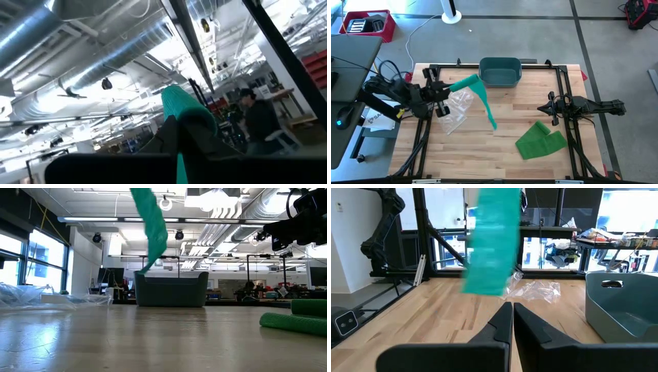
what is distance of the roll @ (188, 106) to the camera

0.10 m

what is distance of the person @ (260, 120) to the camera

2.15 m

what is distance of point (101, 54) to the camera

2.88 m

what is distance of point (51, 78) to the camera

3.16 m

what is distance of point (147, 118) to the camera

5.22 m

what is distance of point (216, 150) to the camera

0.06 m

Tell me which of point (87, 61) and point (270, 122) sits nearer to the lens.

point (270, 122)

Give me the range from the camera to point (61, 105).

3.65 m

